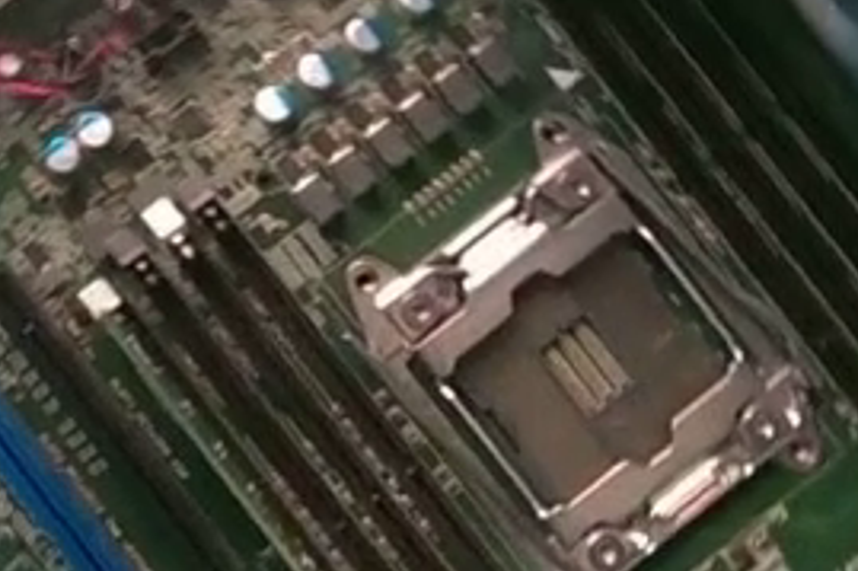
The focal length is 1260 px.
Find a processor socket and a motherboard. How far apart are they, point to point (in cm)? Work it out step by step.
Processor socket: at (604, 371), depth ≈ 29.3 cm
Motherboard: at (448, 272), depth ≈ 29.0 cm
Gap in the image plane ≈ 4.4 cm
Depth gap = 29.3 - 29.0 = 0.3 cm
Distance = √(gap in the image plane² + depth gap²) = √(4.4² + 0.3²) = 4.4 cm
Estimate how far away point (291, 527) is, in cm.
28.7
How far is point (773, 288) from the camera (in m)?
0.292
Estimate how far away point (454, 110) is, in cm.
29.0
